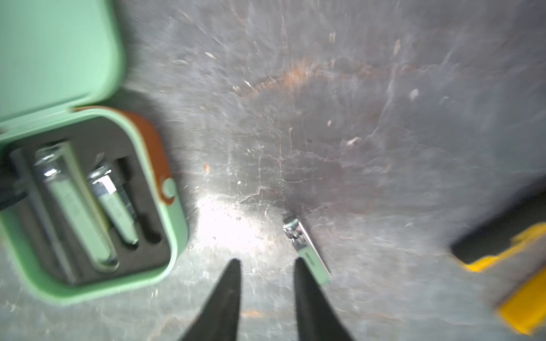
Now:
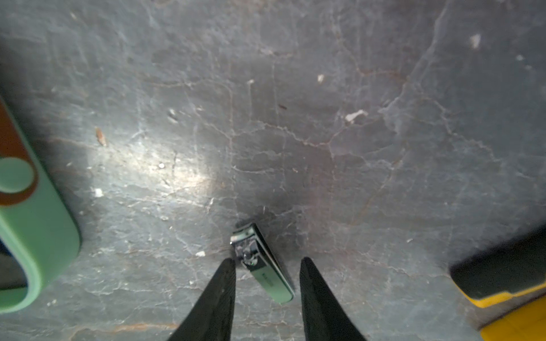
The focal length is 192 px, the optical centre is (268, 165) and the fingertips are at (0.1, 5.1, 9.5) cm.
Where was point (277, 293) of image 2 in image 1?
[319, 273]
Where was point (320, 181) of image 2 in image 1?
[337, 184]
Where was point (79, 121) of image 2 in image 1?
[196, 160]
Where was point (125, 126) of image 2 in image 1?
[221, 160]
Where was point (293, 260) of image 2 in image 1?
[325, 246]
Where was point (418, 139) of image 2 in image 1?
[396, 150]
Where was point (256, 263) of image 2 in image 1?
[301, 242]
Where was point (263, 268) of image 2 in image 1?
[306, 248]
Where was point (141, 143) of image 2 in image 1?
[228, 169]
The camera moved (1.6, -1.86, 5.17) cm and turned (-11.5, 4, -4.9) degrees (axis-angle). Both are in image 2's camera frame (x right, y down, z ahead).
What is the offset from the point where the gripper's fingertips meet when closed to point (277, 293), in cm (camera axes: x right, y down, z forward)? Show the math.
Same point in image 1: (319, 273)
Lens distortion: small
With the camera's turn undone = (319, 273) rotated by (11.5, -4, 4.9) degrees = (294, 229)
Parallax in y = 229 - 293 = -64 px
Pixels from centre = 229 - 165 = 64 px
Depth = (focal length * move down - pixels from centre * move ahead) / parallax = (192 * (-1.86) - 64 * 5.17) / (-64) = (-357.12 - 330.88) / (-64) = -688 / (-64) = 10.8 cm
Right of the camera ~ 0.5 cm
Down from the camera ~ 6.7 cm
From the fingertips = (right, down, depth) - fingertips = (0.5, 6.7, 10.8) - (0.1, 5.1, 9.5) = (0.4, 1.6, 1.3) cm
Between the fingers? no
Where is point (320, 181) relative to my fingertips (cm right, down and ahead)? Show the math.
Same point in image 1: (337, 184)
Lens distortion: small
With the camera's turn undone = (337, 184) rotated by (11.5, -4, 4.9) degrees = (322, 151)
Parallax in y = 151 - 181 = -30 px
Pixels from centre = 151 - 165 = -14 px
Depth = (focal length * move down - pixels from centre * move ahead) / parallax = (192 * (-1.86) - (-14) * 5.17) / (-30) = (-357.12 - (-72.38)) / (-30) = -284.74 / (-30) = 9.5 cm
Right of the camera = (x - centre x) * depth / focal length = (320 - 268) * 9.5 / 192 = 2.6 cm
Down from the camera = (y - centre y) * depth / focal length = (181 - 165) * 9.5 / 192 = 0.8 cm
From the fingertips = (right, down, depth) - fingertips = (2.6, 0.8, 9.5) - (0.1, 5.1, 9.5) = (2.5, -4.3, 0.0) cm
Between the fingers? no
